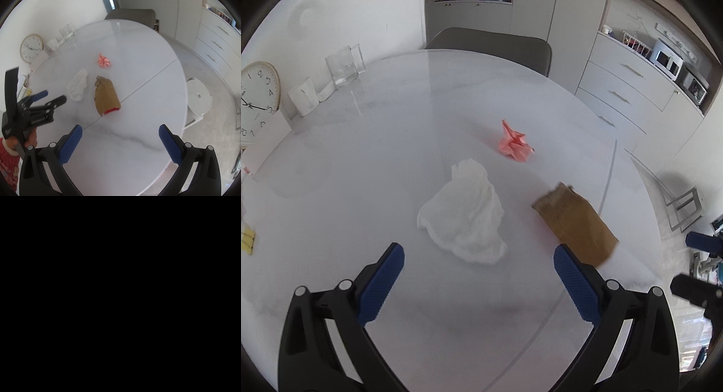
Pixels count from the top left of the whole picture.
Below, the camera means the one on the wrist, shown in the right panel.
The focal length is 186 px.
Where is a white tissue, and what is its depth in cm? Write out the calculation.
Location: (464, 211)
Opposite edges: (447, 251), (494, 188)
Apparent span = √((494 - 447)² + (251 - 188)²) = 79 px
Real span ≈ 7.9 cm
Distance from the camera = focal length × real span / apparent span = 186 × 7.9 / 79 = 18.6 cm
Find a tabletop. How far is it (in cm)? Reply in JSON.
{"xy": [392, 151], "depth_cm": 24.4}
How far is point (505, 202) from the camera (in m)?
0.213
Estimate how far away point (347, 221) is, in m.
0.188
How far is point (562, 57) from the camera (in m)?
1.175
